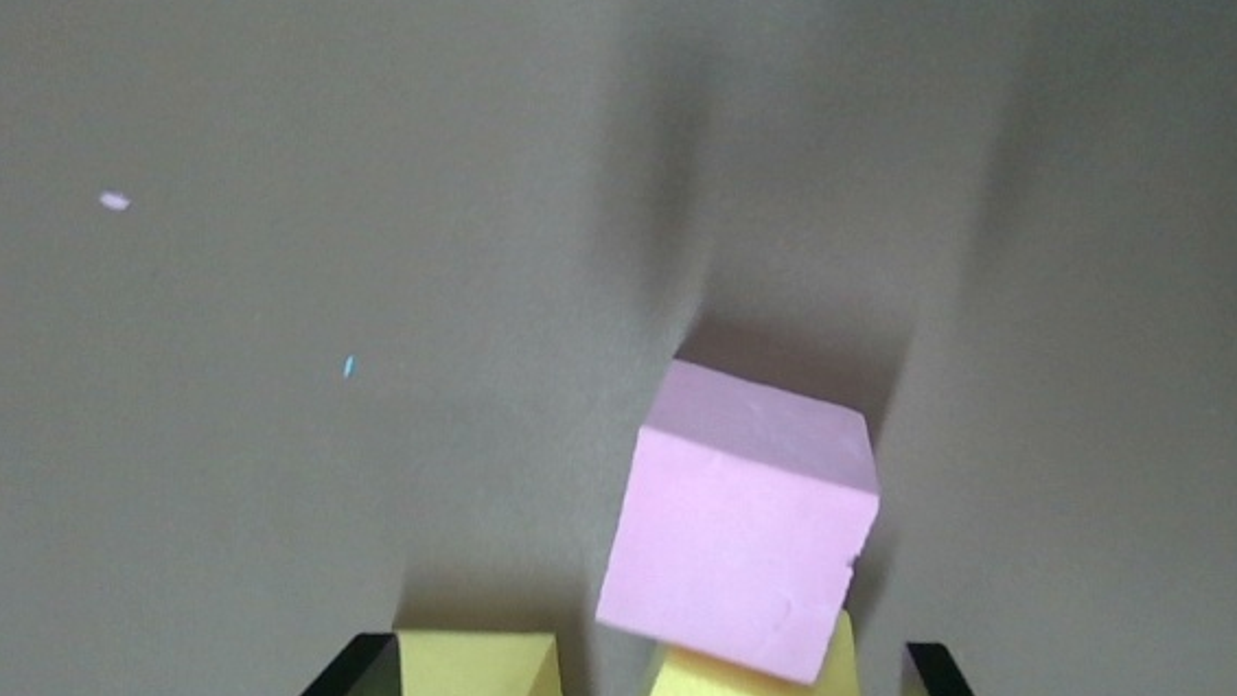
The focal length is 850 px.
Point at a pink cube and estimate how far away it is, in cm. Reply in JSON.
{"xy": [743, 519], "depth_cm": 21.8}
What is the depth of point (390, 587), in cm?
30.6
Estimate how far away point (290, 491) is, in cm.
29.9
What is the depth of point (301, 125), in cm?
26.2
